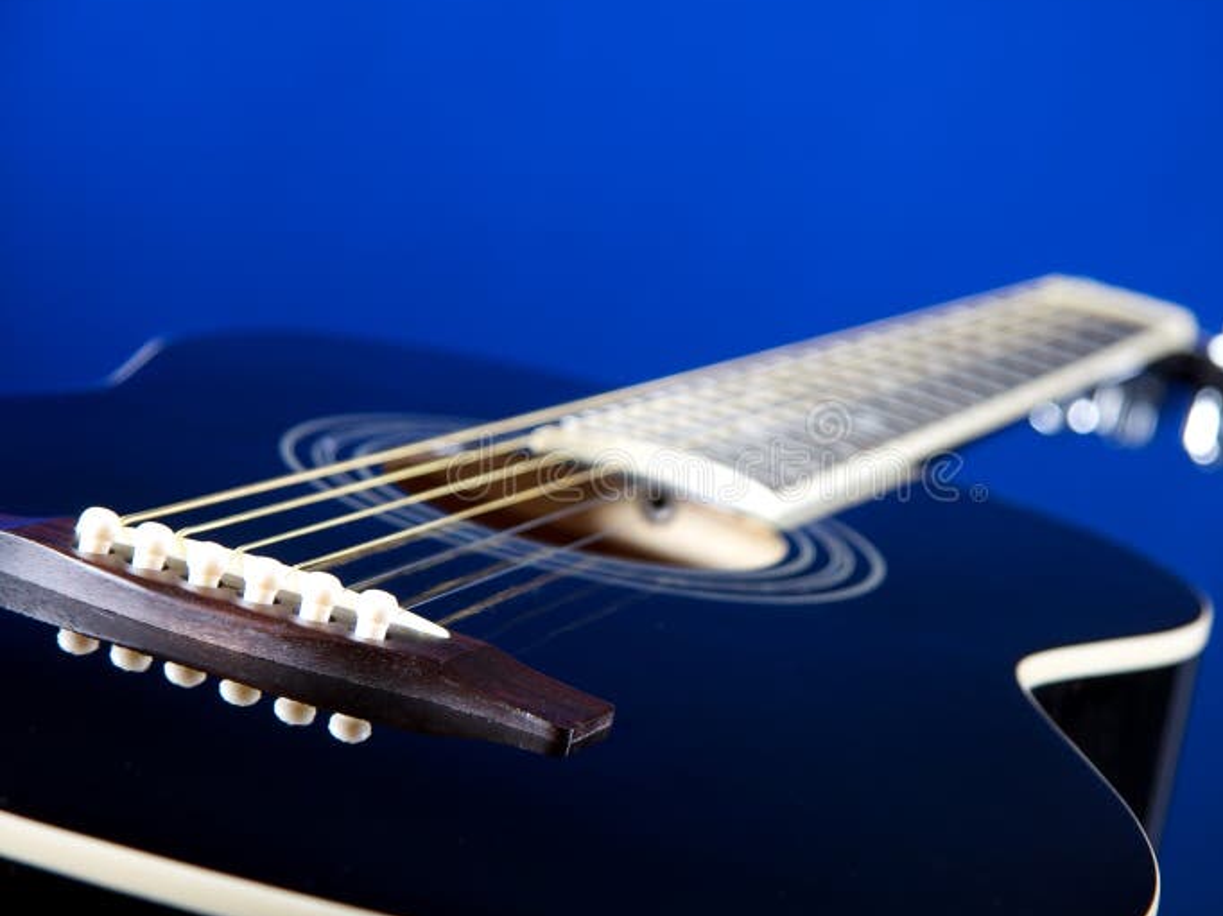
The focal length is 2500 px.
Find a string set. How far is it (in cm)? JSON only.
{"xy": [531, 465], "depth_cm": 63.2}
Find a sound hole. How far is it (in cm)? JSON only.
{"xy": [599, 515], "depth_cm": 66.4}
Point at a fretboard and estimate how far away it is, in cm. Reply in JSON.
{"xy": [874, 395], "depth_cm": 69.6}
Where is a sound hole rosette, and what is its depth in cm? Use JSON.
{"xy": [784, 581], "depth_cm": 58.9}
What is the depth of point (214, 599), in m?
0.460
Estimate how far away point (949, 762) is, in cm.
49.8
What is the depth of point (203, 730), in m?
0.451
